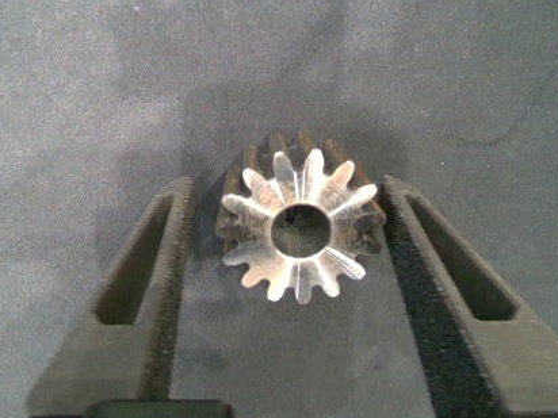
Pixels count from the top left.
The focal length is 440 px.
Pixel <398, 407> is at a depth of 167 mm.
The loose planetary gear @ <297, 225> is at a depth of 112 mm.
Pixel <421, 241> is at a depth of 96 mm.
